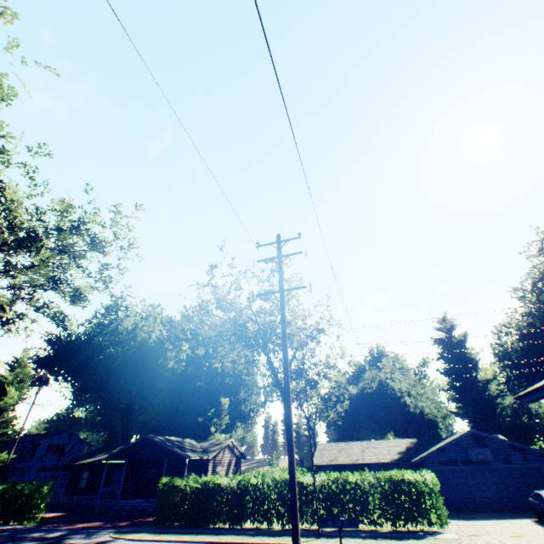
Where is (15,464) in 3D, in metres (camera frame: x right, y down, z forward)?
(-42.22, 31.72, 44.81)

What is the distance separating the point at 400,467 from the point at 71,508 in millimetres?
38129

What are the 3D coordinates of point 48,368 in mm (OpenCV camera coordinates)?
(-44963, 19441, 54812)

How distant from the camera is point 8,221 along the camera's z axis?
14438 mm

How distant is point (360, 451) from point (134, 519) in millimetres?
23949

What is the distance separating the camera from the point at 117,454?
3062cm

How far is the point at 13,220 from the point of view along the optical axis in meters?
15.5

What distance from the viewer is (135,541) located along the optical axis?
648 inches

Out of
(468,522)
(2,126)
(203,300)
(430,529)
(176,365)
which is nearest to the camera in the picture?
(2,126)

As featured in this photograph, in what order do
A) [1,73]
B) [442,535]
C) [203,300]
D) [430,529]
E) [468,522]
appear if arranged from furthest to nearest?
[203,300]
[468,522]
[430,529]
[442,535]
[1,73]

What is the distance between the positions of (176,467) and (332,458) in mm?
18678

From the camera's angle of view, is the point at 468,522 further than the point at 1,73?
Yes

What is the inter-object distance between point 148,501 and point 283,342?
2947cm

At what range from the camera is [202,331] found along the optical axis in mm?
58875

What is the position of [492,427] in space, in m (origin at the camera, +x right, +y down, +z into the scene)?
(30.03, 21.12, 37.03)

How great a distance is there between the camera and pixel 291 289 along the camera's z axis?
34.7ft

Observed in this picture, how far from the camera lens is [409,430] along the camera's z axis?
5841 cm

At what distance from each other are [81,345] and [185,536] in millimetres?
56660

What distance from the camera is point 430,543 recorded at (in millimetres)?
13648

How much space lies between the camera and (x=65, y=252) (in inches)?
735

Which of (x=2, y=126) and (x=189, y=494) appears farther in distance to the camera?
(x=189, y=494)

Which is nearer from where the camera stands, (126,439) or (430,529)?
(430,529)

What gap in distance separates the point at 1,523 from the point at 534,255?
72184 mm
